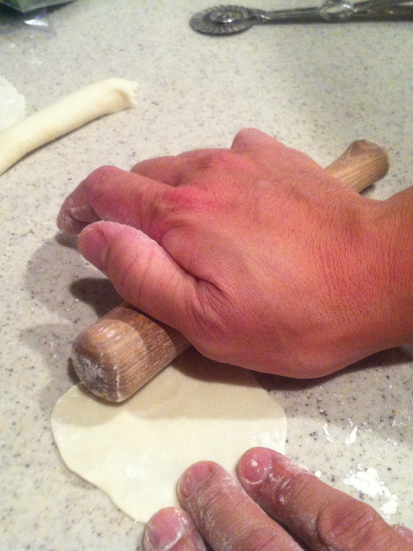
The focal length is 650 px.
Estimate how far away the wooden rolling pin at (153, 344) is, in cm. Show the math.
Edge pixels: (81, 383), (380, 145)
Actual span: about 13.4 cm
Span in pixels = sqrt((380 - 81)^2 + (383 - 145)^2) = 382 px
Depth = focal length * actual span / span in pixels = 650 * 13.4 / 382 = 22.8 cm
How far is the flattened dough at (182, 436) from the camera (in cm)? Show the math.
Edge pixels: (71, 470), (254, 378)
Actual span: about 7.5 cm
Span in pixels = sqrt((254 - 71)^2 + (470 - 378)^2) = 205 px
Depth = focal length * actual span / span in pixels = 650 * 7.5 / 205 = 23.8 cm
